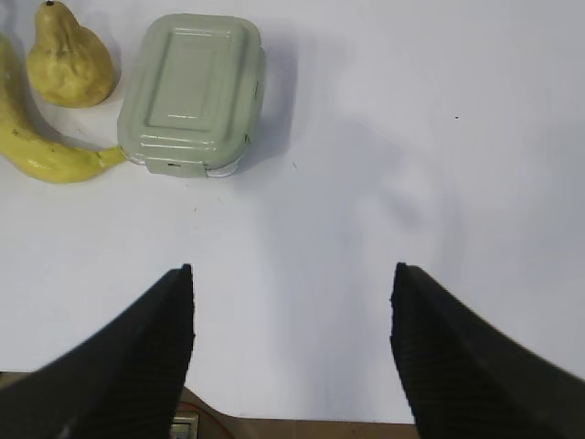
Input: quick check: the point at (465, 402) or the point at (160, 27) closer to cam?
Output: The point at (465, 402)
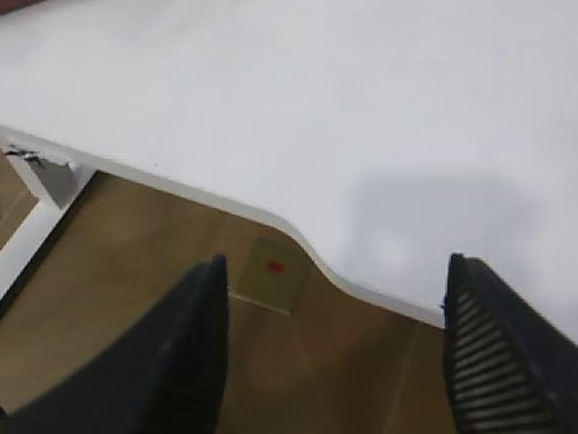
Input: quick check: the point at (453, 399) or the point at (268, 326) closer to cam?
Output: The point at (453, 399)
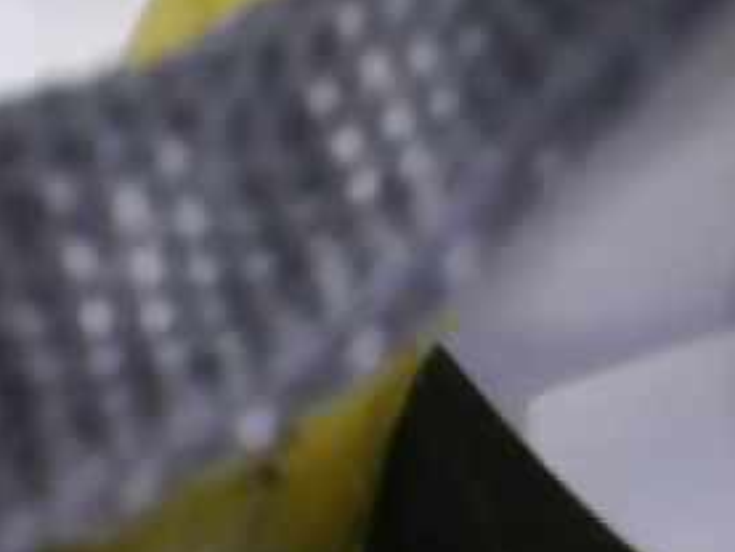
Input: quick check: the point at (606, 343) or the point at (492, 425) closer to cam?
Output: The point at (492, 425)
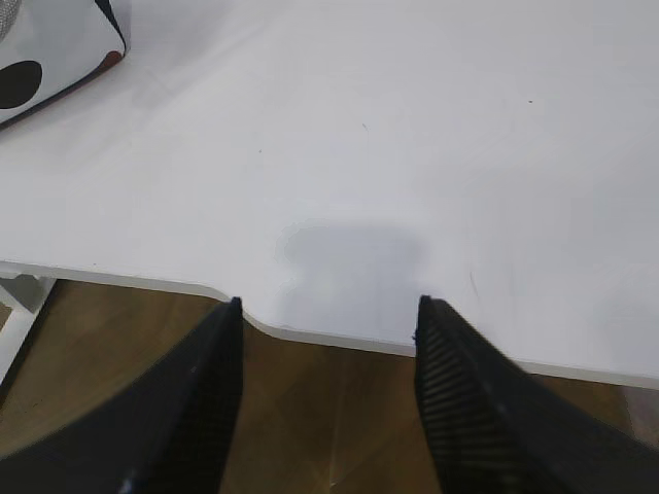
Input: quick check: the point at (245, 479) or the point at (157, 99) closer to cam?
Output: The point at (157, 99)
